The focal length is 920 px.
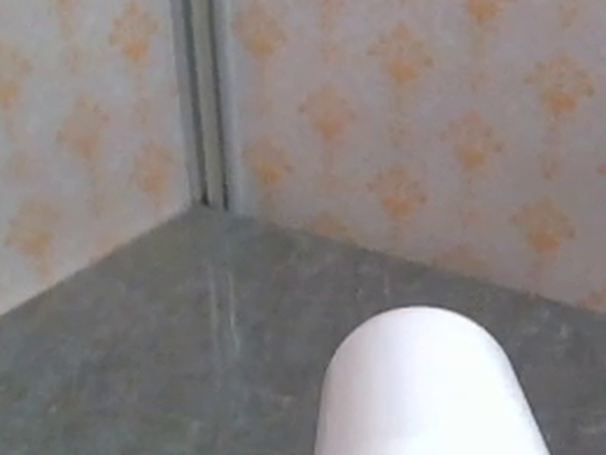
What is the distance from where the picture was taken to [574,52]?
2.305ft

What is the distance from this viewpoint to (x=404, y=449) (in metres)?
0.068

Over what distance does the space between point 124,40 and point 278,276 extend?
0.241 meters

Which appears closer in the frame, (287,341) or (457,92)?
(287,341)

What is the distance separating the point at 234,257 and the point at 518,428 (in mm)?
737

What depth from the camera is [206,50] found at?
2.859 ft

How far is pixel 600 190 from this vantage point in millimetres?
728

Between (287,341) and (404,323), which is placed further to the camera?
(287,341)

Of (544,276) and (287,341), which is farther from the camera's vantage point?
(544,276)

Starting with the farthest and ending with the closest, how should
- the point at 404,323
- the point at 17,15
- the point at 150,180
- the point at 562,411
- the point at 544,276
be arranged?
the point at 150,180
the point at 544,276
the point at 17,15
the point at 562,411
the point at 404,323

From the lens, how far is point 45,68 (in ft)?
2.495

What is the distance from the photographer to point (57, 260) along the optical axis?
80.8 cm

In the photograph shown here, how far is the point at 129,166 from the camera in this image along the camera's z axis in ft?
2.829

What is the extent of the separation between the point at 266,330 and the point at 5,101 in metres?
0.259

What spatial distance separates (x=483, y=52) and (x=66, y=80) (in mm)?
334

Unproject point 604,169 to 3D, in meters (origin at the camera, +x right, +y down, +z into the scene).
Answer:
(0.242, -0.048, 0.721)

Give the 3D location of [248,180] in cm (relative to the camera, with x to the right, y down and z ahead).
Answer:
(-5.1, -4.4, 93.3)

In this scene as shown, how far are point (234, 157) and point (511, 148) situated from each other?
0.290 metres

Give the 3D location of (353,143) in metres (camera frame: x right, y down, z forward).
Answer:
(0.047, -0.075, 0.847)

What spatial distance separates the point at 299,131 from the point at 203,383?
0.315 metres

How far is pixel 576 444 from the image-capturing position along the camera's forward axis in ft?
1.845

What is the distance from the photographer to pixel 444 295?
0.737 m

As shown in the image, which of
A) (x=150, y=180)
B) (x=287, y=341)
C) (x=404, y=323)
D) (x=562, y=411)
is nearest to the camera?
(x=404, y=323)
